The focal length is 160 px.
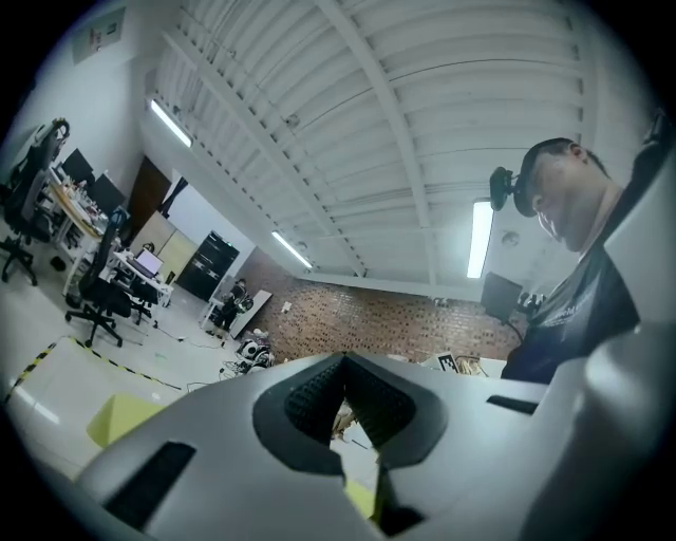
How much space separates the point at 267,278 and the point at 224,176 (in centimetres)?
401.5

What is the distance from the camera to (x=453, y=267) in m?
2.406

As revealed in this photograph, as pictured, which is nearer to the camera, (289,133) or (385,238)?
(289,133)

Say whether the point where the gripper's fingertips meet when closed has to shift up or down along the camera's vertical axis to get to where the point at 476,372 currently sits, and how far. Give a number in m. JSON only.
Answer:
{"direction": "down", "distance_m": 1.086}

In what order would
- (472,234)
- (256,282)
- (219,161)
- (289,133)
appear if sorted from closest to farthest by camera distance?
1. (472,234)
2. (289,133)
3. (219,161)
4. (256,282)

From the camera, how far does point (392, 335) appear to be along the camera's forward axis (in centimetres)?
258.9

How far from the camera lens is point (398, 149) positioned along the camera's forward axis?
52.29 inches

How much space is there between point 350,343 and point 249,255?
319.32 inches

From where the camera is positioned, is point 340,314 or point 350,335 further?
point 340,314

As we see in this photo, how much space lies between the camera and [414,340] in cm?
235.5

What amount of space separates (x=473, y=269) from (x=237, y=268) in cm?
970.6

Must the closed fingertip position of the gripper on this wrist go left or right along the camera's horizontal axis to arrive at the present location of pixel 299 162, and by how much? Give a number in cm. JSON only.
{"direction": "left", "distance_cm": 59.3}

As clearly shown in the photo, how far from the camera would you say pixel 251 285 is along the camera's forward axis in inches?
245.95

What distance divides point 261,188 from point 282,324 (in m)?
3.303

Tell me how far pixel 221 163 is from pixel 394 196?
10.696ft

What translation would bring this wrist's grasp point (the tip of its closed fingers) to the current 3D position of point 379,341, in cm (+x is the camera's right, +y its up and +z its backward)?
(64.6, -115.0, -252.1)

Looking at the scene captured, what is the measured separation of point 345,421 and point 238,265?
28.914 feet

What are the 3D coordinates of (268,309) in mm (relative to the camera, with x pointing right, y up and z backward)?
(-2316, -1136, -4715)

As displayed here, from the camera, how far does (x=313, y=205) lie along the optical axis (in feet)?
7.737

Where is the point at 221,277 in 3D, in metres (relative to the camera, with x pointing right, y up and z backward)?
(-6.397, -0.225, -7.276)

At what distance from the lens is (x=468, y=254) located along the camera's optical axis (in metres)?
2.023

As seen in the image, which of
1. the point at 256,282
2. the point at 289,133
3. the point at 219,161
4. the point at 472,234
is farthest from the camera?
the point at 256,282

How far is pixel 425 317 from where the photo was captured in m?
2.476

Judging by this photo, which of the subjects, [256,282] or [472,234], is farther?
[256,282]

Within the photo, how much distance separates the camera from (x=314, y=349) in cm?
317.1

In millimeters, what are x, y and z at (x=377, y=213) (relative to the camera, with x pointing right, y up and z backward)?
(510, 857, -2201)

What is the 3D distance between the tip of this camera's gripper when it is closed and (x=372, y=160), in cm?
197.1
